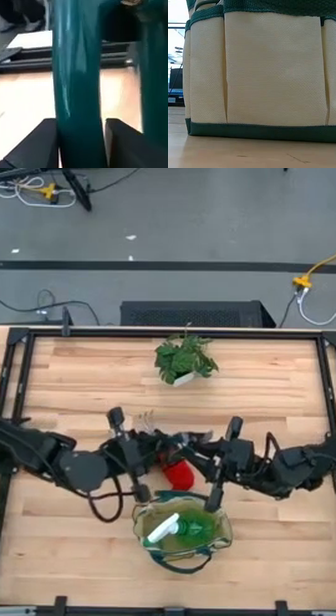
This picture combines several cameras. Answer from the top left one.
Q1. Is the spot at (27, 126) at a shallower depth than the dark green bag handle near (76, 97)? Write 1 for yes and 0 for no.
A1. 0

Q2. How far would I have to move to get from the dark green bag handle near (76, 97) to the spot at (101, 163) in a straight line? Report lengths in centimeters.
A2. 2.0

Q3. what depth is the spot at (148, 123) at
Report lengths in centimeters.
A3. 12.2

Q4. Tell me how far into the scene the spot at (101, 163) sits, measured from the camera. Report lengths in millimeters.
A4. 97

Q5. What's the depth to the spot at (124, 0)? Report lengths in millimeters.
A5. 108

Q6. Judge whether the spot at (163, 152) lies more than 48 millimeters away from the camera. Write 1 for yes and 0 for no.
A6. 1

